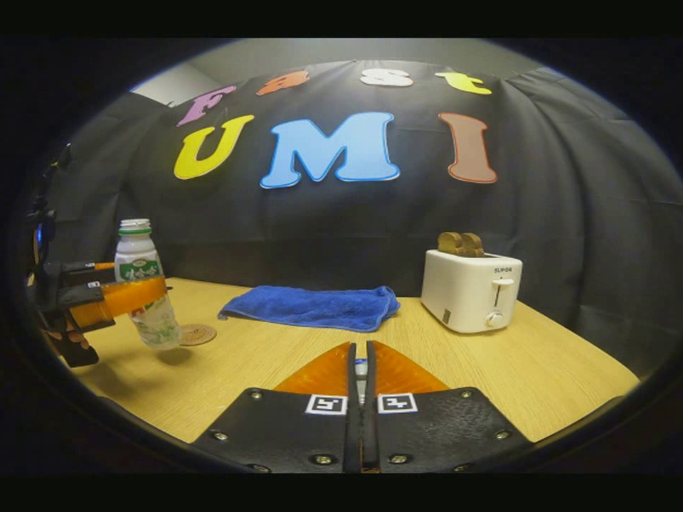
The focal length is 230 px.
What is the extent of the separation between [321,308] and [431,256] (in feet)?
0.850

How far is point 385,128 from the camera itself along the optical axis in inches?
20.59

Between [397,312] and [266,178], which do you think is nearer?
[397,312]

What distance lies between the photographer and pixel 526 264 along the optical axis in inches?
19.41

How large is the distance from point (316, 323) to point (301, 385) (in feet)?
1.064

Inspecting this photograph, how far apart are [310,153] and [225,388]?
1.972 ft

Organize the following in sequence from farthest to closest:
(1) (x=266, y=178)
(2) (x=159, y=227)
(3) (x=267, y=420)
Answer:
(2) (x=159, y=227)
(1) (x=266, y=178)
(3) (x=267, y=420)

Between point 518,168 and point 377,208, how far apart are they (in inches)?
17.08

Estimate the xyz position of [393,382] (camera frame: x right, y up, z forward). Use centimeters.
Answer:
(2.3, -6.2, 8.6)

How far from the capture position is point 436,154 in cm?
50.7

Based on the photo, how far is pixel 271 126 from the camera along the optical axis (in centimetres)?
58.4

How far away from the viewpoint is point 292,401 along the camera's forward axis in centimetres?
6.7

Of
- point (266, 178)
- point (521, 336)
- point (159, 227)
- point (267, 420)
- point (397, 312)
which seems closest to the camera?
point (267, 420)

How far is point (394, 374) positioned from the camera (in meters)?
0.094

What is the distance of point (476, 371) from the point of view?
8.63 inches

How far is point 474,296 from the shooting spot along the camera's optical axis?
30.8 cm

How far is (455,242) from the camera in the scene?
393mm

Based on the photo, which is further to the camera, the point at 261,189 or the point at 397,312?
the point at 261,189

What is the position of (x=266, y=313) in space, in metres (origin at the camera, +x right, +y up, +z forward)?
(-0.145, -0.124, 0.423)

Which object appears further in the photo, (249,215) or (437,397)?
(249,215)

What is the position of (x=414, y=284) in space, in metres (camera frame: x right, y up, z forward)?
(0.186, -0.079, 0.569)

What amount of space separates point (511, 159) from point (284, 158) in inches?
24.67

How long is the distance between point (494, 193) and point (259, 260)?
2.224ft
